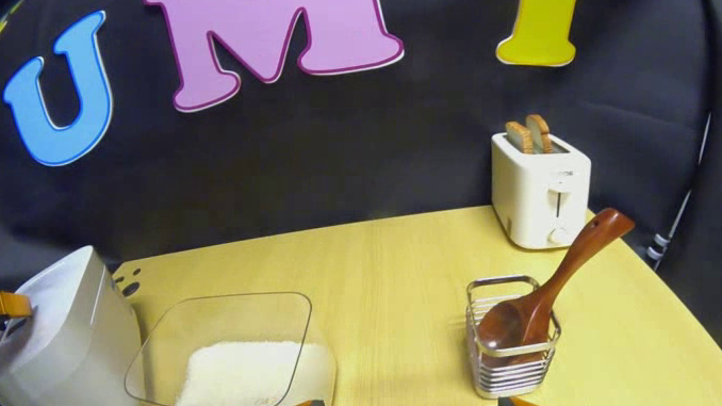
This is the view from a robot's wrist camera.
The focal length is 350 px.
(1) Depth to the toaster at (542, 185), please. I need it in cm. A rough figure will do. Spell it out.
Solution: forty-four centimetres
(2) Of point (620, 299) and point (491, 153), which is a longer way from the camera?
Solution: point (491, 153)
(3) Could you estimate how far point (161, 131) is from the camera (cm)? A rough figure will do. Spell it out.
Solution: fifty centimetres
